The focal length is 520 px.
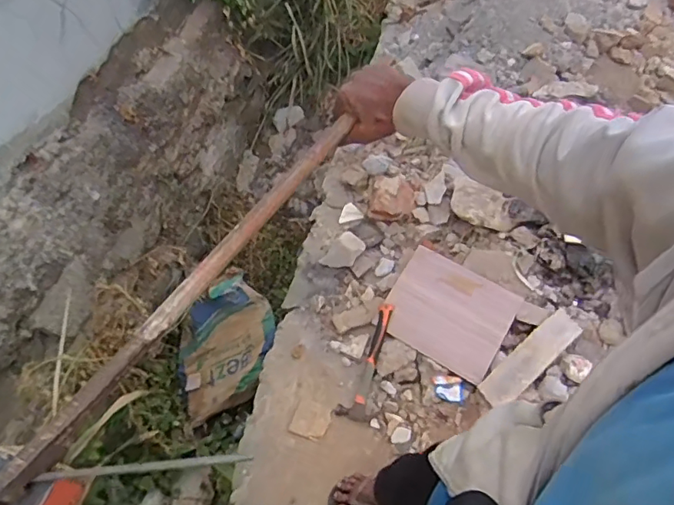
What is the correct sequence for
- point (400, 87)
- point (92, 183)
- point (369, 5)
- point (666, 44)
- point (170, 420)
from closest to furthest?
point (400, 87) → point (92, 183) → point (170, 420) → point (666, 44) → point (369, 5)

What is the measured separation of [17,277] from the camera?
4.780ft

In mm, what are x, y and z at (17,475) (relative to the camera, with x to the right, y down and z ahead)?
(-243, 169, 419)

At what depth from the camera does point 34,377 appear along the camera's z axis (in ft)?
4.535

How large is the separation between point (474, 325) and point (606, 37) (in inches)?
57.10

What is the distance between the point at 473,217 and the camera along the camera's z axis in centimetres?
160.4

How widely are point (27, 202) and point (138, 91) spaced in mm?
581

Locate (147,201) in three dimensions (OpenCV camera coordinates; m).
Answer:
(-0.677, -0.188, 1.886)

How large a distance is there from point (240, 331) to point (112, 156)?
762 mm

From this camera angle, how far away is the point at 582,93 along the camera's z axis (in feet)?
6.177

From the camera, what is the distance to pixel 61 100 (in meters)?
1.571

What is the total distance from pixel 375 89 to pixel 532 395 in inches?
41.62

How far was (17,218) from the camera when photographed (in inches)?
57.87

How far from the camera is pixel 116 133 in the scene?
1744 mm

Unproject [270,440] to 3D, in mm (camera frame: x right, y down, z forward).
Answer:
(-175, 504, 1441)

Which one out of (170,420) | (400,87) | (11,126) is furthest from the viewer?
(170,420)

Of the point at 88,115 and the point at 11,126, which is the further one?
the point at 88,115

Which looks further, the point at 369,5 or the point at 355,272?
the point at 369,5

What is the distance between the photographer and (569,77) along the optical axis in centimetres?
189.1

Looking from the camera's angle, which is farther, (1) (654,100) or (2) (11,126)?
(1) (654,100)

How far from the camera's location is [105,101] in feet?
5.663

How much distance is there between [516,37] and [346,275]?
114.5cm

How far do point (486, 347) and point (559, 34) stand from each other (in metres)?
1.312
